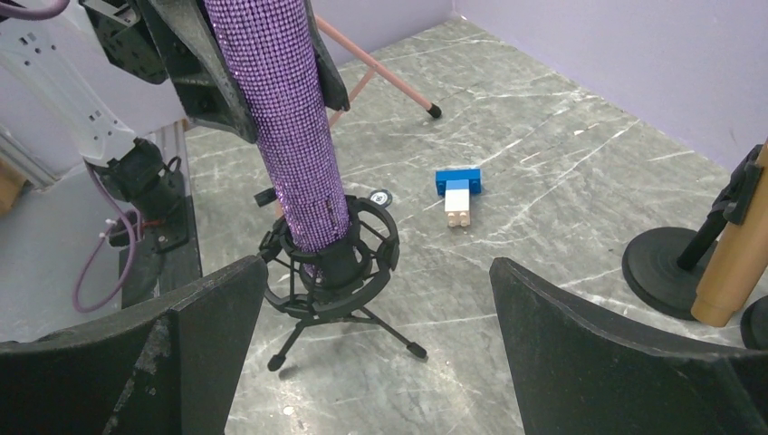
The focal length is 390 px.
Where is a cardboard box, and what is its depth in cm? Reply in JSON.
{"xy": [12, 178], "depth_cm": 79.2}
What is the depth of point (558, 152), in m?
0.599
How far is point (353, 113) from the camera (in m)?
0.775
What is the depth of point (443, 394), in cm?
40.9
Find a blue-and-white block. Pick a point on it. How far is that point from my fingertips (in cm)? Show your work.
Where the fingertips would meet: at (375, 265), depth: about 14.9 cm
Blue-and-white block: at (456, 186), depth: about 55.1 cm
Ahead = object depth - fingertip depth = 55.1 - 14.9 = 40.2 cm
Right of the fingertips: about 9.8 cm
Down from the fingertips: about -6.0 cm
Straight-line distance = sqrt(ahead^2 + right^2 + down^2) = sqrt(40.2^2 + 9.8^2 + (-6.0)^2) = 41.8 cm
